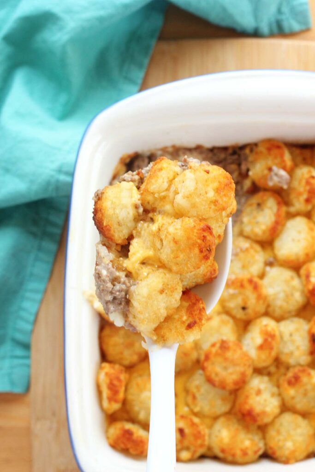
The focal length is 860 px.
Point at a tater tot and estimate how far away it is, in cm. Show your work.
Pixel: (154, 299)
Edges: (135, 327), (172, 273)
Apparent span = √((172 - 135)² + (327 - 273)²) = 65 px
Physical span ≈ 3.2 cm
Distance from the camera = focal length × physical span / apparent span = 860 × 3.2 / 65 = 42.3 cm
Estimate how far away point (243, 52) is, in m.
0.563
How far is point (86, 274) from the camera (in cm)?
52.4
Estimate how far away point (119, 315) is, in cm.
43.1
